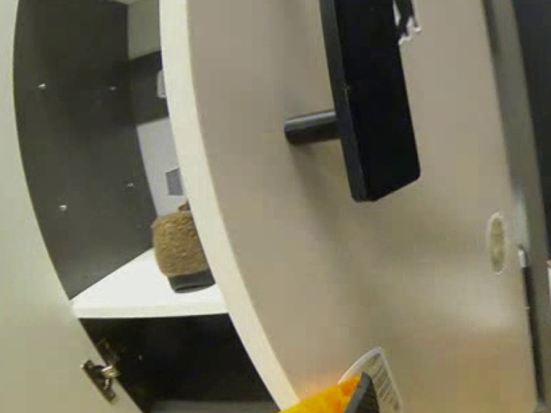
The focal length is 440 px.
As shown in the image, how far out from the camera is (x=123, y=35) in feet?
2.161

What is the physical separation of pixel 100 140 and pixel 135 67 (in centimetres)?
17.2

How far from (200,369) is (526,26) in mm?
899

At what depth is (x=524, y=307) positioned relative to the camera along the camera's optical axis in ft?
1.045

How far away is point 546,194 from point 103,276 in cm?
78.7

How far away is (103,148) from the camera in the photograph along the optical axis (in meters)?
0.615

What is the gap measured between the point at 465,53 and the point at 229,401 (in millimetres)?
559

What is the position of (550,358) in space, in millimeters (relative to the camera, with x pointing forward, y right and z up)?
(325, 243, -175)

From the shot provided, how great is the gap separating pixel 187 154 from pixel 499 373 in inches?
11.07

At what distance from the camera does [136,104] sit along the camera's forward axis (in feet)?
2.314

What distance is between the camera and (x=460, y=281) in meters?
0.225

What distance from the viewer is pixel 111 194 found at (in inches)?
24.74

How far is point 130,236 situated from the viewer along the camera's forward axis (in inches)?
26.06

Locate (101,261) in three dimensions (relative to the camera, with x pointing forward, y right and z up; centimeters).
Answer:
(58.0, -25.8, -8.8)

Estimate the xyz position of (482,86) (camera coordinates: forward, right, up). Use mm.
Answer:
(262, 140, 96)

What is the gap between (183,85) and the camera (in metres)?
0.120

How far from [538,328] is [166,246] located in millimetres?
376

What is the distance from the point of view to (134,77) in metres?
0.694
